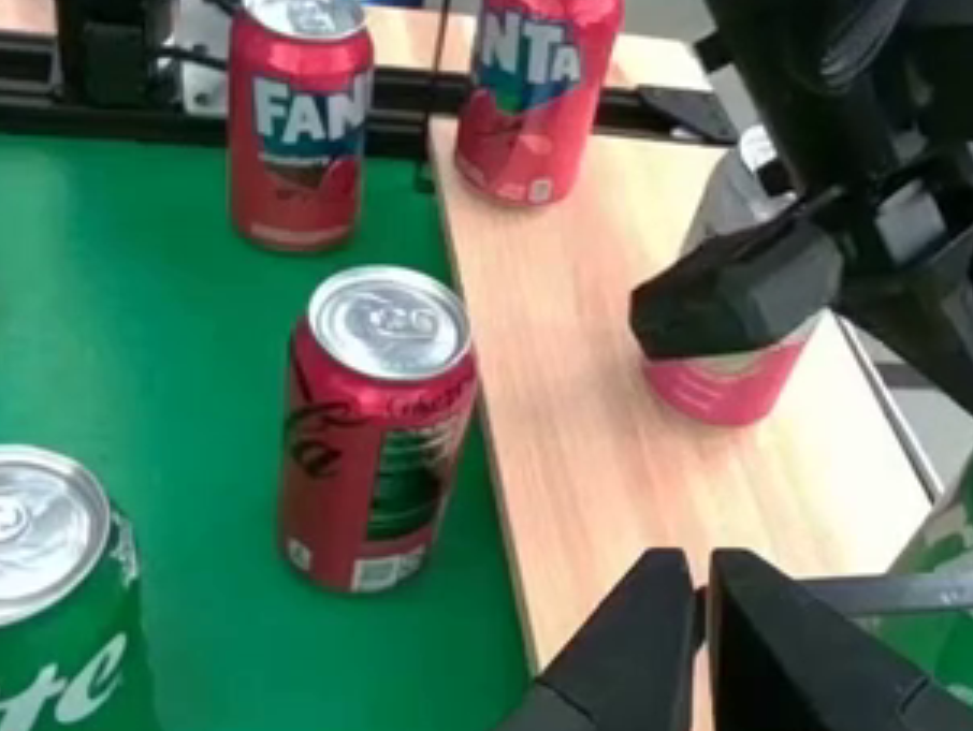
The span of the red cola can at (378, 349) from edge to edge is 6 centimetres.
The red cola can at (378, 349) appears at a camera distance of 34 centimetres.
